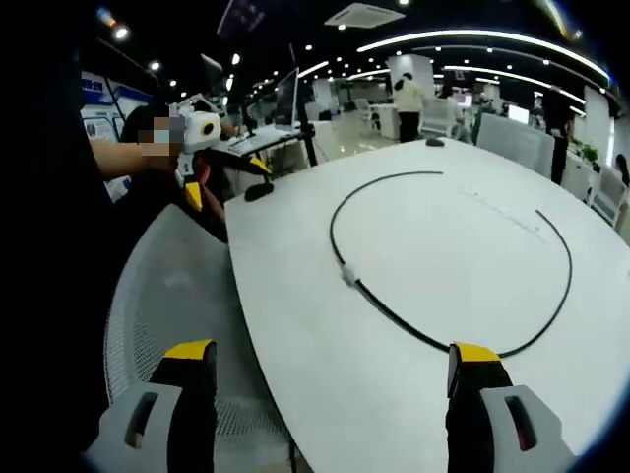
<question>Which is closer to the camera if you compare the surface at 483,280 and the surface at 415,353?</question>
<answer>the surface at 415,353</answer>
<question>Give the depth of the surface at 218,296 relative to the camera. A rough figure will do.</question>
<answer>31 cm</answer>
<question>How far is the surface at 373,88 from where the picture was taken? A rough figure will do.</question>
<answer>461 cm</answer>
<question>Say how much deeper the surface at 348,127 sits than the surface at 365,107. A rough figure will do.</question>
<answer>76 cm</answer>
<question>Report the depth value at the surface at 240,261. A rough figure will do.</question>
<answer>38 cm</answer>
